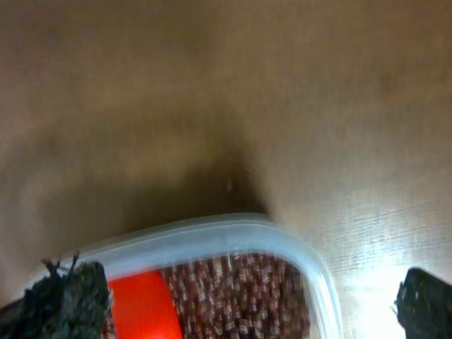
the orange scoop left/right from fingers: 61 millimetres left.
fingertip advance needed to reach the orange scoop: 44 millimetres.
